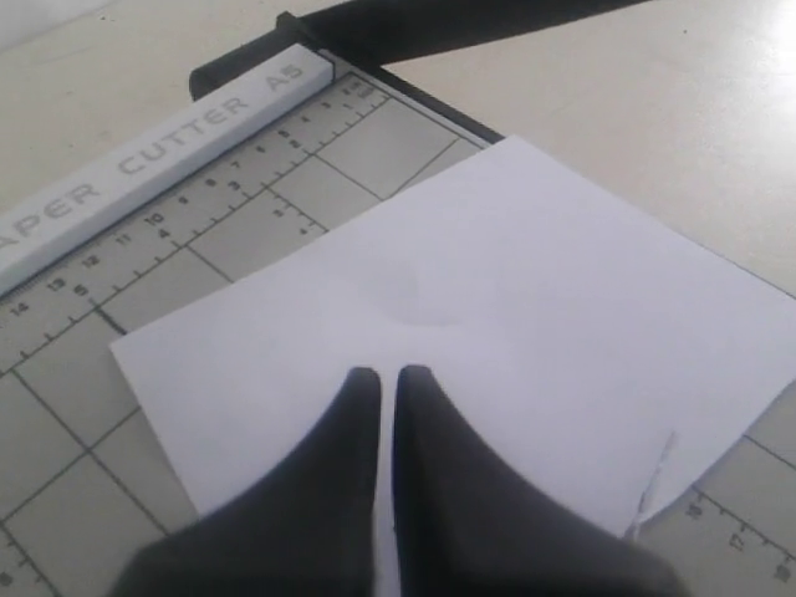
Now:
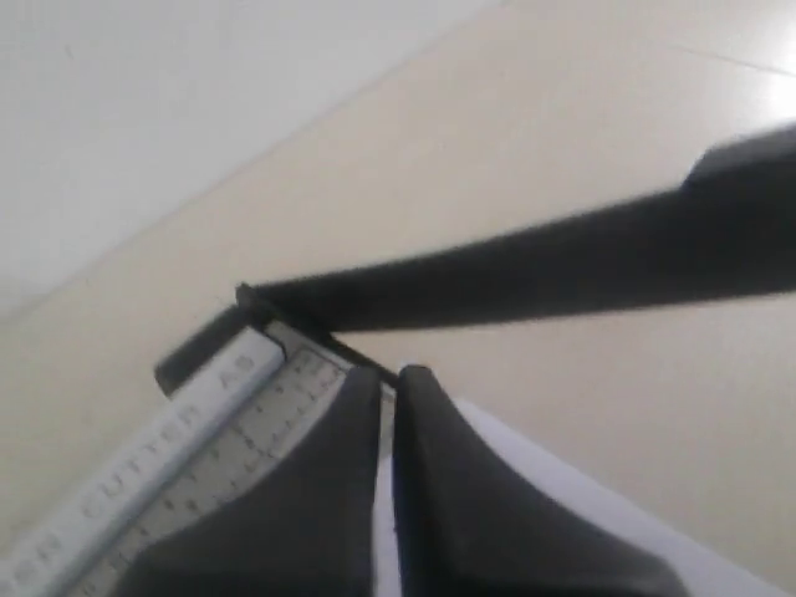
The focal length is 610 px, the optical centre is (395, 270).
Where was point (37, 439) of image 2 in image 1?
[57, 146]
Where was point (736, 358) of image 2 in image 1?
[772, 159]
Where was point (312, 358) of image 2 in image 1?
[361, 84]
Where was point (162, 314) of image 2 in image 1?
[186, 53]
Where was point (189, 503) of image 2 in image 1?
[234, 186]
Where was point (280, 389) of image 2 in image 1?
[327, 105]
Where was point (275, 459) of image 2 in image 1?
[322, 162]
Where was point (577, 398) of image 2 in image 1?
[614, 172]
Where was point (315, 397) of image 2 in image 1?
[363, 116]
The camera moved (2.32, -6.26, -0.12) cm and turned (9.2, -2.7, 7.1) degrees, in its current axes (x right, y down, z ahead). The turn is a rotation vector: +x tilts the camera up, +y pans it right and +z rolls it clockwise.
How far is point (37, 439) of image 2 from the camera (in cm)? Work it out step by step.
Same point in image 1: (57, 146)
Lens distortion: small
Without the rotation = (57, 146) rotated by (-9.2, 2.7, -7.1) degrees = (92, 286)
Shift in y = 286 − 439 = -153 px
Pixels from centre = 286 − 270 = 16 px
Depth = (focal length × move down − pixels from centre × move ahead) / shift = (610 × (-6.26) − 16 × (-0.12)) / (-153) = (-3818.6 − (-1.92)) / (-153) = -3816.68 / (-153) = 24.9 cm
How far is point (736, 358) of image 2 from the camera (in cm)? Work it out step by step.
Same point in image 1: (772, 159)
Lens distortion: small
Without the rotation = (772, 159) rotated by (-9.2, 2.7, -7.1) degrees = (793, 208)
Shift in y = 208 − 358 = -150 px
Pixels from centre = 208 − 270 = -62 px
Depth = (focal length × move down − pixels from centre × move ahead) / shift = (610 × (-6.26) − (-62) × (-0.12)) / (-150) = (-3818.6 − 7.44) / (-150) = -3826.04 / (-150) = 25.5 cm
